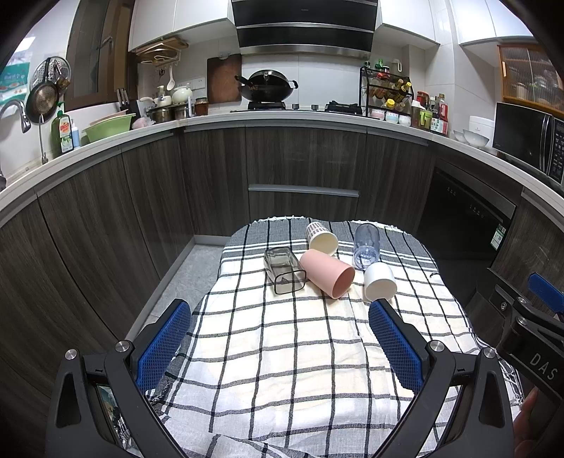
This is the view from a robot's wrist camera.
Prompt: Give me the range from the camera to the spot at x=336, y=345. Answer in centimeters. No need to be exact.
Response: Depth: 33 centimeters.

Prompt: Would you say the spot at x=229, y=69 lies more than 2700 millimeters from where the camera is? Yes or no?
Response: No.

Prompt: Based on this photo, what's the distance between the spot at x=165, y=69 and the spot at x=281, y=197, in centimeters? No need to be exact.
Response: About 141 centimeters apart.

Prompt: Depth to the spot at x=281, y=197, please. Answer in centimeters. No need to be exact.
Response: Somewhere near 115 centimeters.

